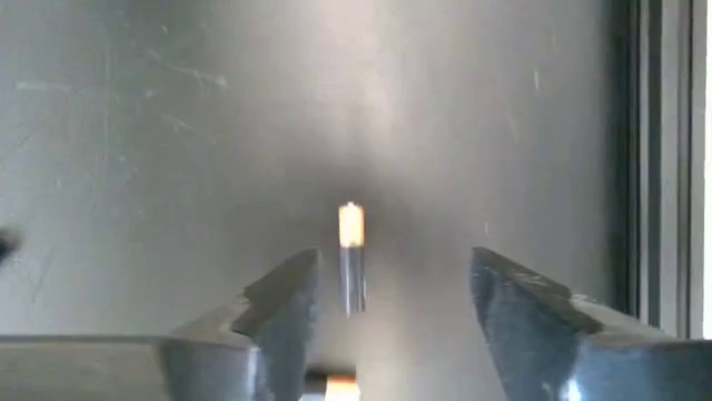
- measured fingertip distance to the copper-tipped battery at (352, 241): 4.9 cm
